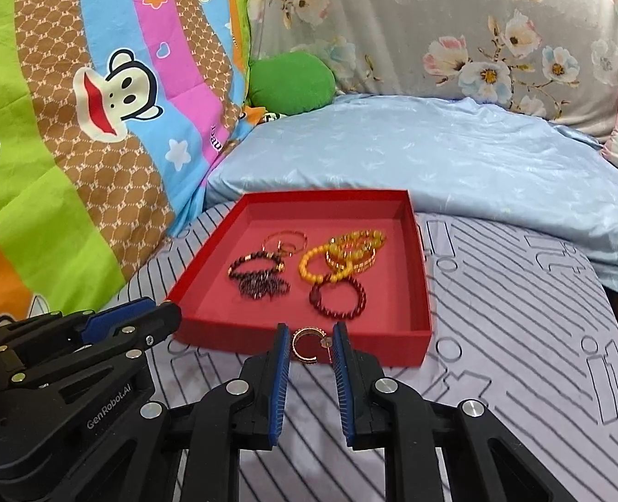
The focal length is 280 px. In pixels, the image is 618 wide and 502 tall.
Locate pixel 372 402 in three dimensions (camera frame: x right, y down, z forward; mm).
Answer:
(18, 43, 71)

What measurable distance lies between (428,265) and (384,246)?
2.45 inches

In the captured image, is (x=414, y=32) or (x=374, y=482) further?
(x=414, y=32)

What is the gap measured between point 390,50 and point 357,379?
1.154m

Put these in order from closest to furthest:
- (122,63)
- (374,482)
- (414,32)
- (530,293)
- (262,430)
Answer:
1. (262,430)
2. (374,482)
3. (530,293)
4. (122,63)
5. (414,32)

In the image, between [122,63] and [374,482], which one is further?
[122,63]

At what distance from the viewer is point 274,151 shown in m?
0.589

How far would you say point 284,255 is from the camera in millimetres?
361

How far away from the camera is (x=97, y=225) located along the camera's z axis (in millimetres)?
345

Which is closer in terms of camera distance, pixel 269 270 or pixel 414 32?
pixel 269 270

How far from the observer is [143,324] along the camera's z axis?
12.5cm

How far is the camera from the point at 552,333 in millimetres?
202

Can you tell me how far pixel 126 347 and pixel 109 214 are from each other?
14.25 inches

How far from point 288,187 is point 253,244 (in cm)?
13.5

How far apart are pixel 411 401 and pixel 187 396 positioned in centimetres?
22.3

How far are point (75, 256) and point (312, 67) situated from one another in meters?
1.016

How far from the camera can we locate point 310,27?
0.879 m

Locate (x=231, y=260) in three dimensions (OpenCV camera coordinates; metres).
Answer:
(-0.103, 0.012, 0.369)

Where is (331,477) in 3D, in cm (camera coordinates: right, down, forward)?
(1.6, 15.9, 15.4)

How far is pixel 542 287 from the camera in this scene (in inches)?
9.89

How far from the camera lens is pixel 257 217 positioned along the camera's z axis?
17.27 inches

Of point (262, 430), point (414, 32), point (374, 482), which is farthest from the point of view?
point (414, 32)

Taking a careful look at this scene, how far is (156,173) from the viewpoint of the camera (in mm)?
418
